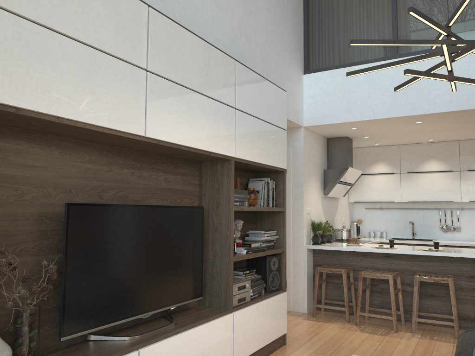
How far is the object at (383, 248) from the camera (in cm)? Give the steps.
Edge pixels: (370, 248), (396, 248)
Actual size: about 31.5 cm
Size in pixels = 396 - 370 = 26 px
Focal length: about 410 px
Distance = focal length * actual size / size in pixels = 410 * 31.5 / 26 = 496.7 cm
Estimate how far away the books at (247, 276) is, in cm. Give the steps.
Edge pixels: (233, 277), (258, 275)
Actual size: about 22.1 cm
Size in pixels = sqrt((258 - 233)^2 + (277 - 275)^2) = 25 px
Distance = focal length * actual size / size in pixels = 410 * 22.1 / 25 = 362.4 cm
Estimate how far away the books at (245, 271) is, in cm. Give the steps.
Edge pixels: (233, 271), (255, 271)
Actual size: about 19.8 cm
Size in pixels = 255 - 233 = 22 px
Distance = focal length * actual size / size in pixels = 410 * 19.8 / 22 = 369.0 cm
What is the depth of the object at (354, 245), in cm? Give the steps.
Edge pixels: (346, 245), (363, 244)
Actual size: about 22.9 cm
Size in pixels = sqrt((363 - 346)^2 + (245 - 244)^2) = 17 px
Distance = focal length * actual size / size in pixels = 410 * 22.9 / 17 = 552.3 cm
